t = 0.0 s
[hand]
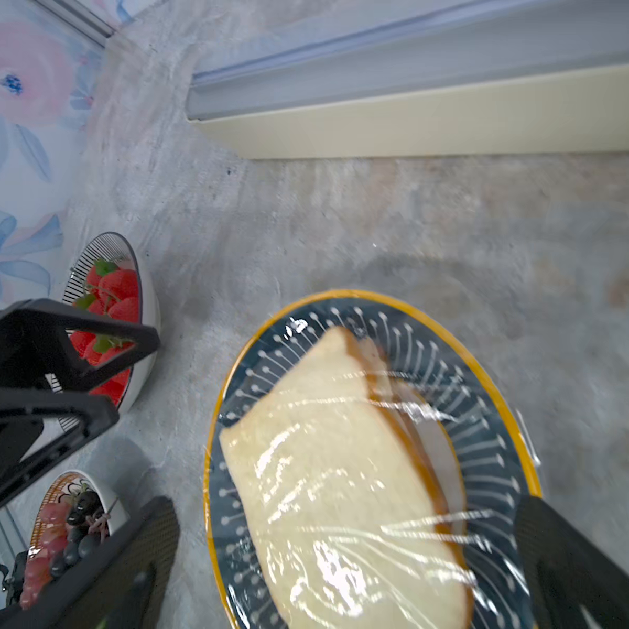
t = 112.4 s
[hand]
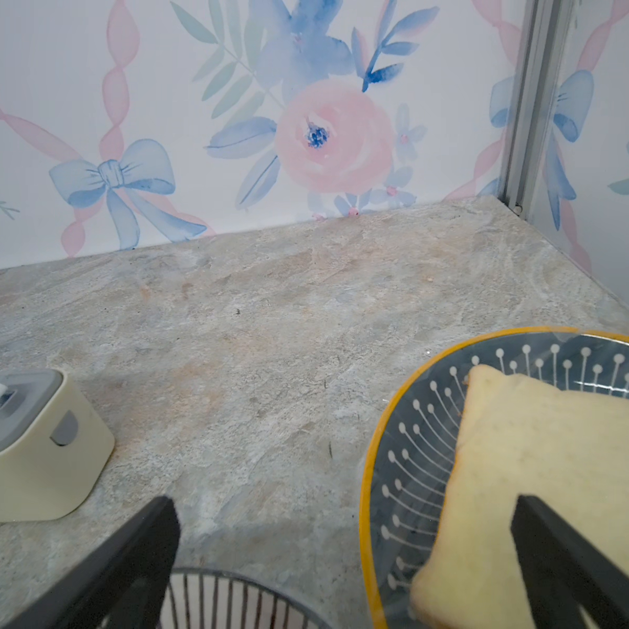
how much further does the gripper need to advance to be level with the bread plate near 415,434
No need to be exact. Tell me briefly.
8 cm forward.

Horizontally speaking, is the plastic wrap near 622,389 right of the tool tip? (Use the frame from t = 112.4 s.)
Yes

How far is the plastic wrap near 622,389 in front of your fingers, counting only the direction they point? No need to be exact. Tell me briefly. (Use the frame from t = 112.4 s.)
10 cm from the fingertips.

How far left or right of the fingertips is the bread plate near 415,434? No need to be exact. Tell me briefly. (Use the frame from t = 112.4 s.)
Approximately 3 cm right.

